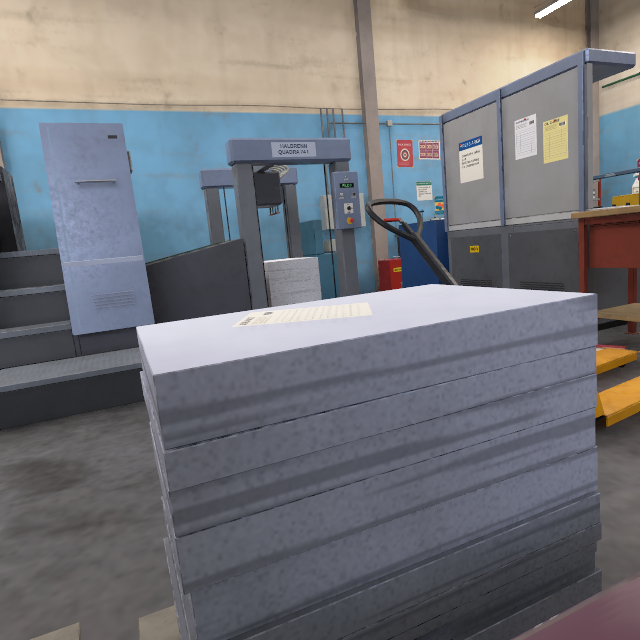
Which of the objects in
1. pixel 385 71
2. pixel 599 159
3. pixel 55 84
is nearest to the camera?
pixel 55 84

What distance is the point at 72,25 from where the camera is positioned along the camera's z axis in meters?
5.628

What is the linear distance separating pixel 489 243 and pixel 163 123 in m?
4.440

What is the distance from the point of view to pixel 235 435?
49.0 centimetres

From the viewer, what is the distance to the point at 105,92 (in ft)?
19.151

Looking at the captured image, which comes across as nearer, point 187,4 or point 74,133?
point 74,133

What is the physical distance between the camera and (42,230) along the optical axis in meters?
5.725

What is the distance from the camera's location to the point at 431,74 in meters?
7.644

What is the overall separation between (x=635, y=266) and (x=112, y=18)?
6.288m

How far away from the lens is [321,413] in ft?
1.735

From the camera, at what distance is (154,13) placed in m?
5.961

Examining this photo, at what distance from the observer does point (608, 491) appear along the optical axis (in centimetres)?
145.5

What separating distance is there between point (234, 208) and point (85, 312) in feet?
12.447

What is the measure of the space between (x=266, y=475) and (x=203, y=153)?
21.361ft

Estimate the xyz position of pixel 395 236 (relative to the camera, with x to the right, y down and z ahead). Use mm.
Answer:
(1216, -1344, 7629)

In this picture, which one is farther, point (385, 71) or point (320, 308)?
point (385, 71)

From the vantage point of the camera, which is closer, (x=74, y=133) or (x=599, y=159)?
(x=74, y=133)

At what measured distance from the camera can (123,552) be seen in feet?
4.541

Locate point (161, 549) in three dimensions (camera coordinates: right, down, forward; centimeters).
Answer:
(-46.2, 66.9, 138.1)

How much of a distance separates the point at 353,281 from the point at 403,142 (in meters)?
4.158

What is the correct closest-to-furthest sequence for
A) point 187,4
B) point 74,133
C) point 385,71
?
point 74,133 → point 187,4 → point 385,71

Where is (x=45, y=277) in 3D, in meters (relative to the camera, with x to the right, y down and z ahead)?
(-1.998, -0.309, 3.448)

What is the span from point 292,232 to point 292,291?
1.212m
